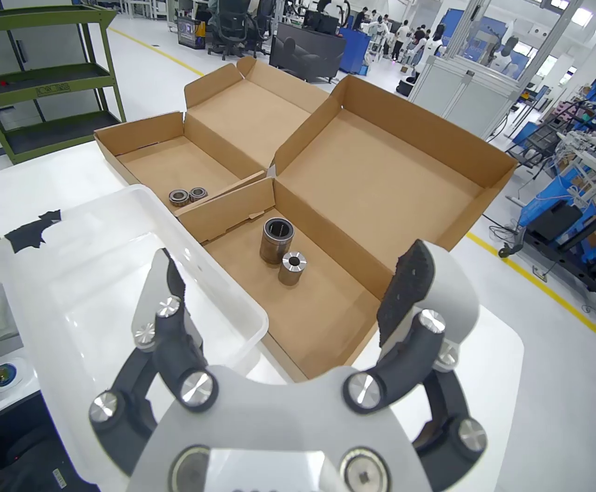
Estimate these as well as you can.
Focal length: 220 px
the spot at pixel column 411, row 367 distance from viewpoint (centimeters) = 6
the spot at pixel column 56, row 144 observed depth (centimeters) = 114
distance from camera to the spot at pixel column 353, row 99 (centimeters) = 41
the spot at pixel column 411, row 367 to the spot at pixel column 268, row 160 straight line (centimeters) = 47
